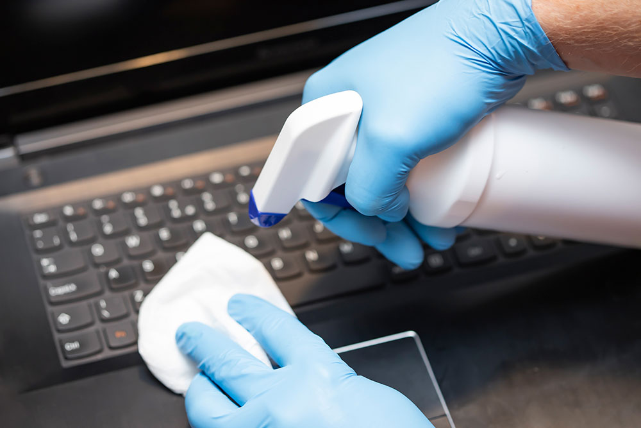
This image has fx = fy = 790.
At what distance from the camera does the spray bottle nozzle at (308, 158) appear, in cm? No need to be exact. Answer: 35 cm
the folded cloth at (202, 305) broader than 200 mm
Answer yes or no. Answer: No
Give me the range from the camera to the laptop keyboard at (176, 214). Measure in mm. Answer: 431 mm
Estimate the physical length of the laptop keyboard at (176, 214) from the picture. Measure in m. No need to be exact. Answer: 0.32 m
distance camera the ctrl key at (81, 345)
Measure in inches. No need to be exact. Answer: 16 in
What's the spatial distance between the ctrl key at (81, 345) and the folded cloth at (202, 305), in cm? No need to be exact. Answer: 6 cm
